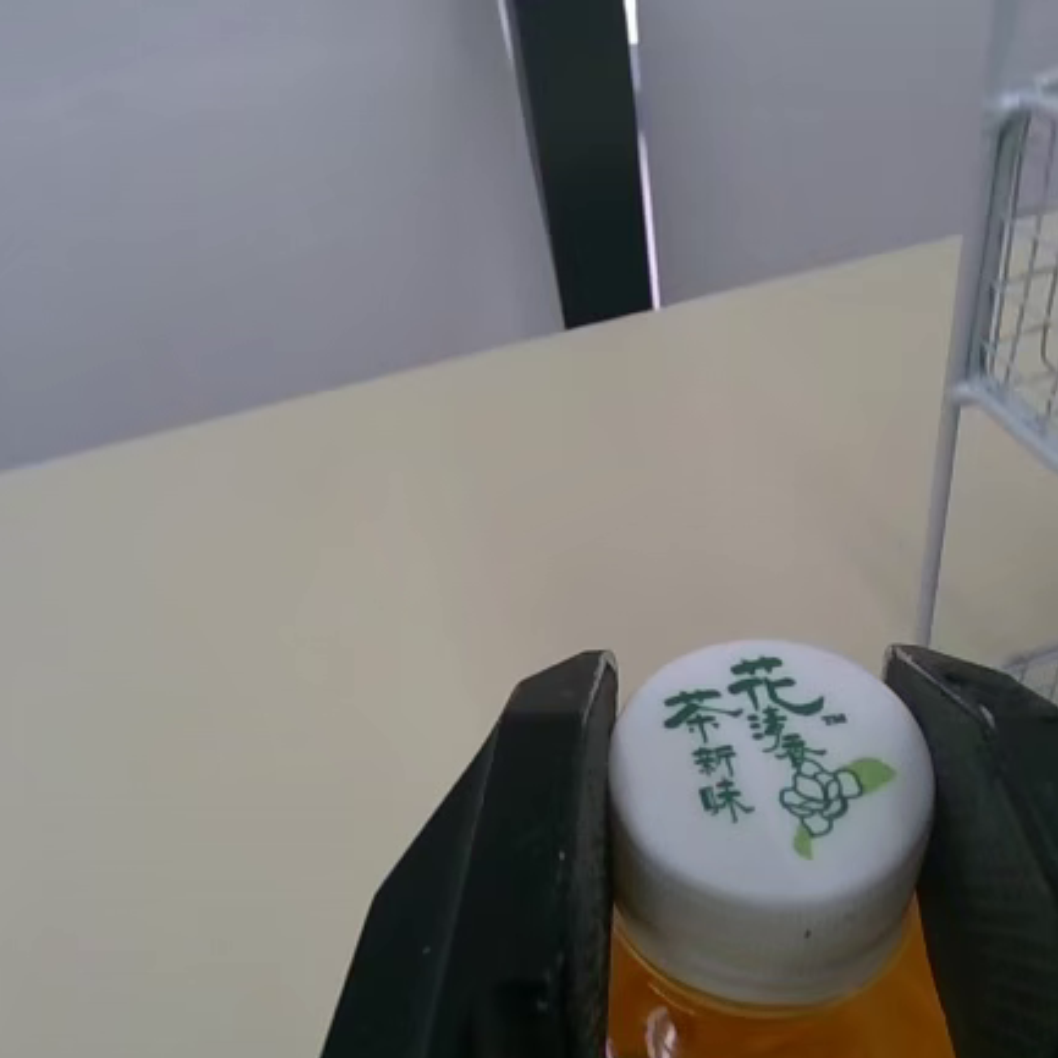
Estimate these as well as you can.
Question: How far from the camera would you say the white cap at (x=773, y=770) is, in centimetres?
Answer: 8.3 centimetres

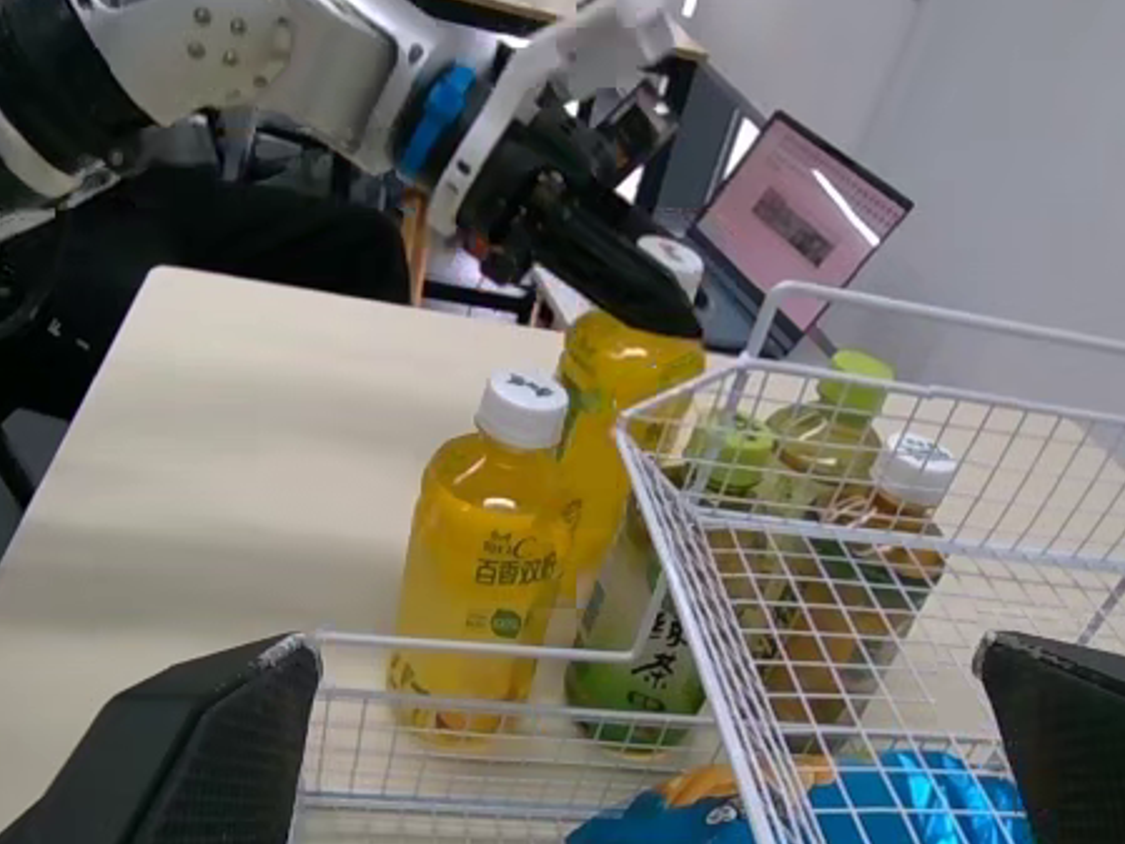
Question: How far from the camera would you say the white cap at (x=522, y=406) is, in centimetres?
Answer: 32.0 centimetres

